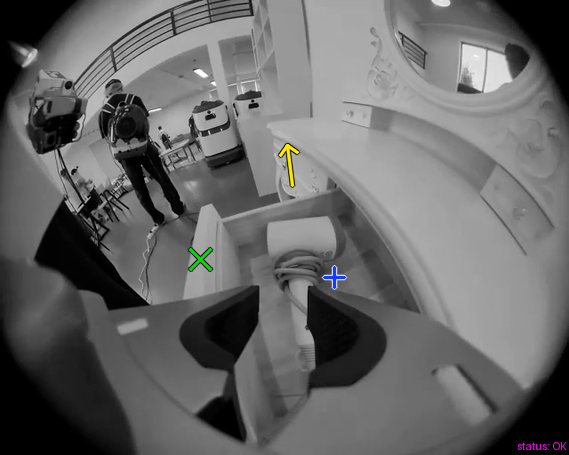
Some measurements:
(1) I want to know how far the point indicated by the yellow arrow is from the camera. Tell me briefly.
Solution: About 359 millimetres.
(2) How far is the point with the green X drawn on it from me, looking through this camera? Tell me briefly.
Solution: Estimated at 138 millimetres.
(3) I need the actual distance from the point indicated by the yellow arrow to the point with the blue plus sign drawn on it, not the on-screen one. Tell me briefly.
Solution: My estimate is 362 millimetres.
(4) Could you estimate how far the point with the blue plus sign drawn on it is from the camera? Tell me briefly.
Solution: The depth is 213 millimetres.
